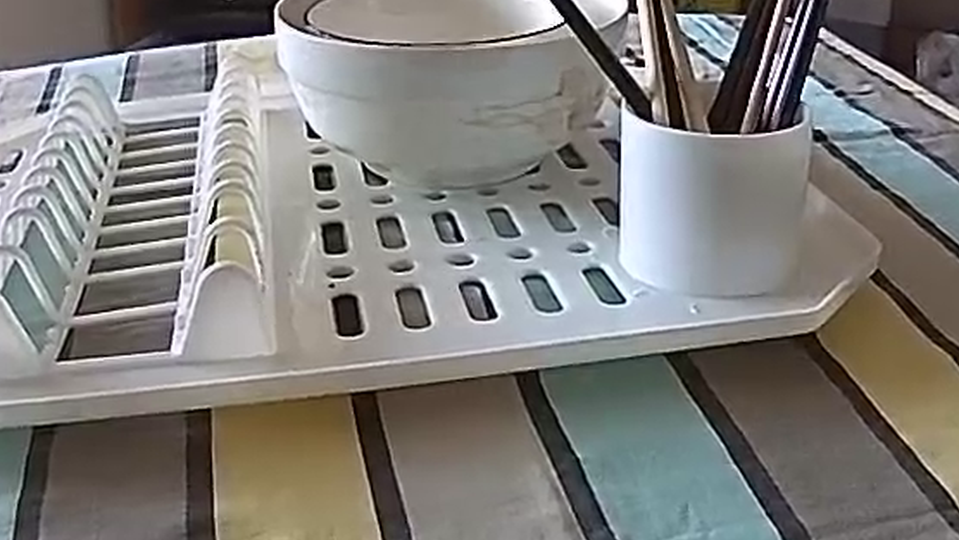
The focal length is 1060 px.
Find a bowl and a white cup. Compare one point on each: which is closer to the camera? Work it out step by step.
Bowl: at (444, 71), depth: about 38.9 cm
White cup: at (711, 204), depth: about 34.9 cm
Compare the depths: 34.9 < 38.9
Closer to the camera: white cup
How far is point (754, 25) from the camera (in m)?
0.39
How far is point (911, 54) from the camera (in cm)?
166.5
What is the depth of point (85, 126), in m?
0.46
